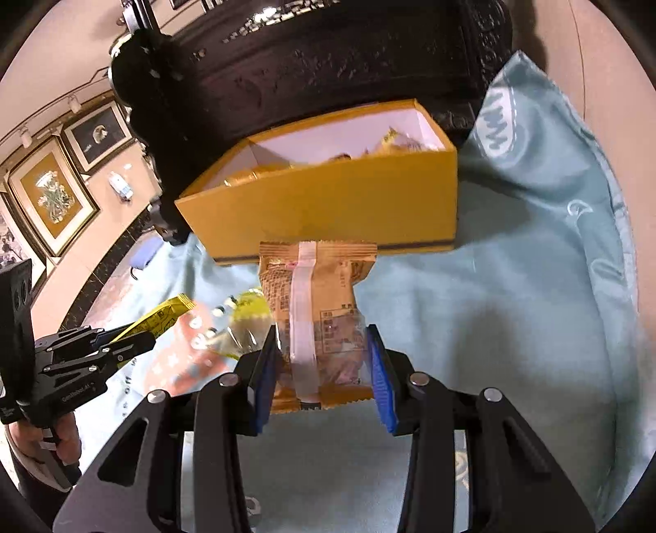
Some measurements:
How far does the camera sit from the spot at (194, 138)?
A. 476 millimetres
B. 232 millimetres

A

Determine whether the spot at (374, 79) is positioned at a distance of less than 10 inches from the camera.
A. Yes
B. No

B

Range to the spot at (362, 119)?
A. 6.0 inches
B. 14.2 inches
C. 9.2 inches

B

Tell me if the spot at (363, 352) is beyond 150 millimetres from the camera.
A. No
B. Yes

A

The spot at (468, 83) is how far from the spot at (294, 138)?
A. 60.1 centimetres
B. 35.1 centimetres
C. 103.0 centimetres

B

